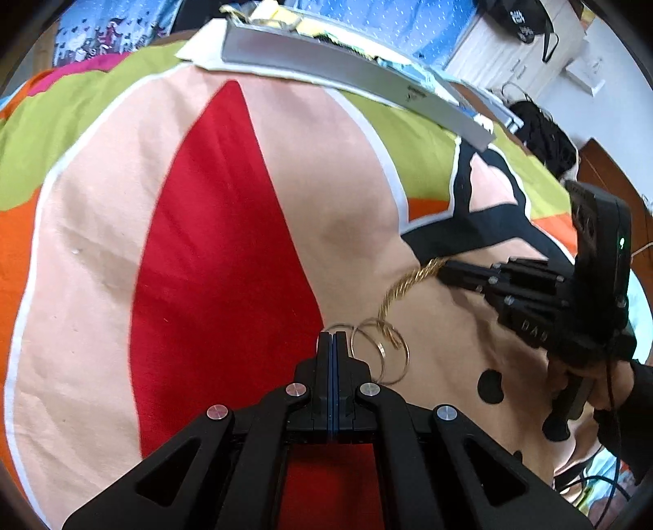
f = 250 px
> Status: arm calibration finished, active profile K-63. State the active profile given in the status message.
The active profile is K-63.
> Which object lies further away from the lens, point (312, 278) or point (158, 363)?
point (312, 278)
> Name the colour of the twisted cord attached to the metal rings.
Gold
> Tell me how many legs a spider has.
Eight legs
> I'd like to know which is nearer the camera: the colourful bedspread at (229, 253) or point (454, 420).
point (454, 420)
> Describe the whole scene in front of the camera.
A bed is covered with a bright cloth printed with large shapes in several colours, and a gold-coloured cord with metal rings lies on it. A grey tray holding various items sits towards the back, with black bags beyond it. On the right, a hand holds a black gripper device, and another black gripper shows at the bottom edge.
